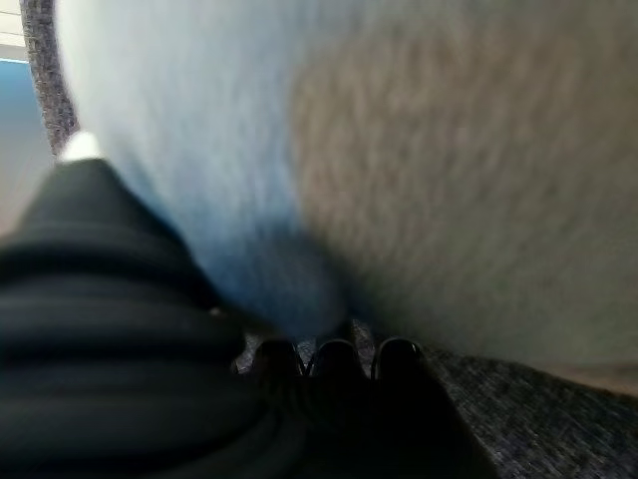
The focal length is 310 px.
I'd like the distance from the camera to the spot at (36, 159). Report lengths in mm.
493
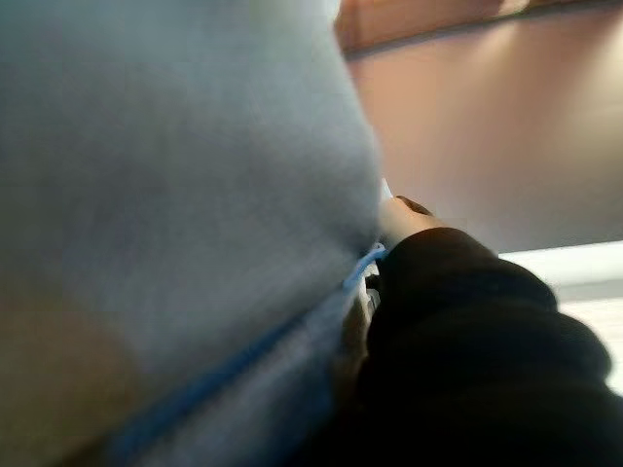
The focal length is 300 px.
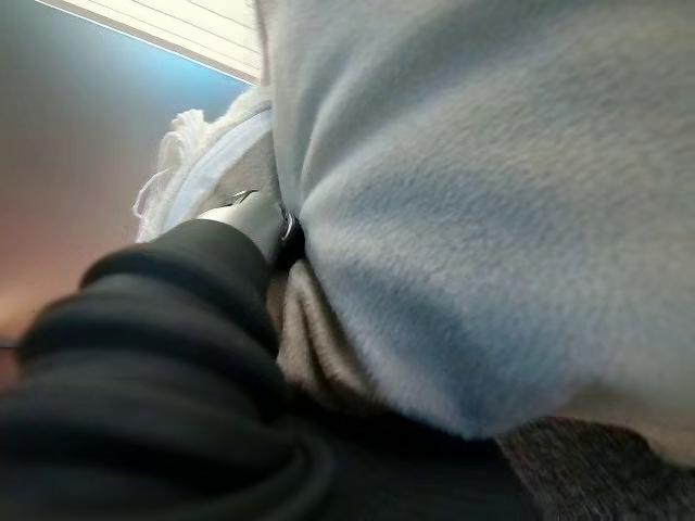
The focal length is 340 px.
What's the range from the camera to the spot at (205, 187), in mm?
114
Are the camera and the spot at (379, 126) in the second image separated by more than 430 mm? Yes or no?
yes
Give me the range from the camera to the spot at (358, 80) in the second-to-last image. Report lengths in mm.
896
